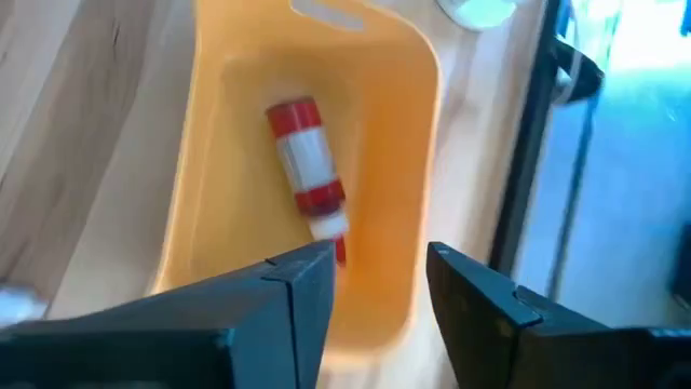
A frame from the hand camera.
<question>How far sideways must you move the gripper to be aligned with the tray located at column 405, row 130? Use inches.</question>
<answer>right by 1.0 in</answer>
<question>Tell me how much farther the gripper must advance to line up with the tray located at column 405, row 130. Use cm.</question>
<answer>~14.3 cm</answer>
